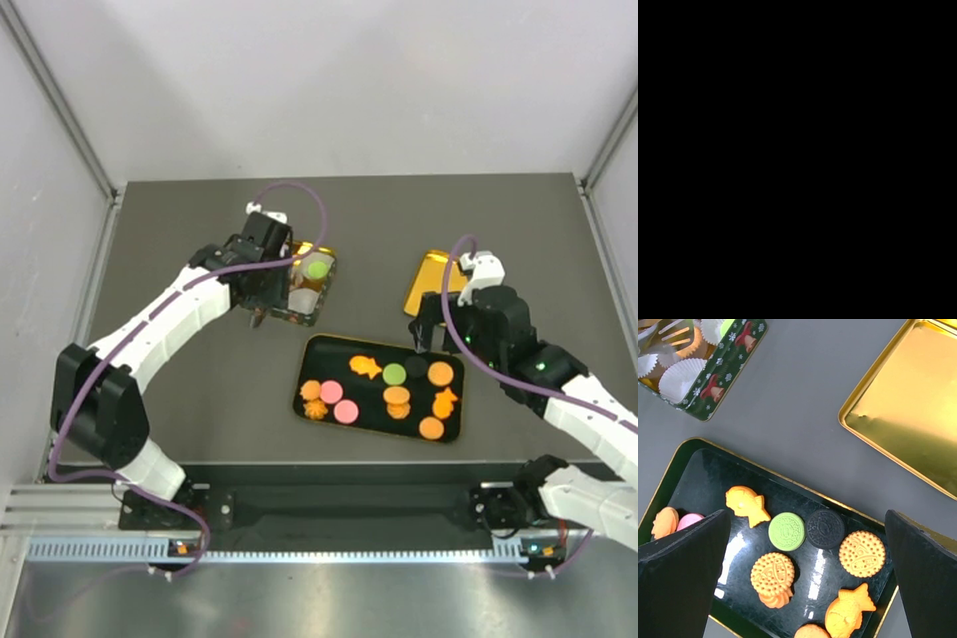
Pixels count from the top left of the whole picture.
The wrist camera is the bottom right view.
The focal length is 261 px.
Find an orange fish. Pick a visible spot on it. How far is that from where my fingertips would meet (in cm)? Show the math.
Where the fingertips would meet: at (806, 516), depth ≈ 14.9 cm
Orange fish: at (748, 506), depth ≈ 30.9 cm
Ahead = object depth - fingertip depth = 30.9 - 14.9 = 16.0 cm
Right of the fingertips ≈ -7.4 cm
Down from the fingertips ≈ 1.0 cm
Straight-line distance = sqrt(ahead^2 + right^2 + down^2) = sqrt(16.0^2 + (-7.4)^2 + 1.0^2) = 17.7 cm
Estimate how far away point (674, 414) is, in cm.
37.8
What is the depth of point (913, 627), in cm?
11.0
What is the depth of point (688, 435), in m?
0.367
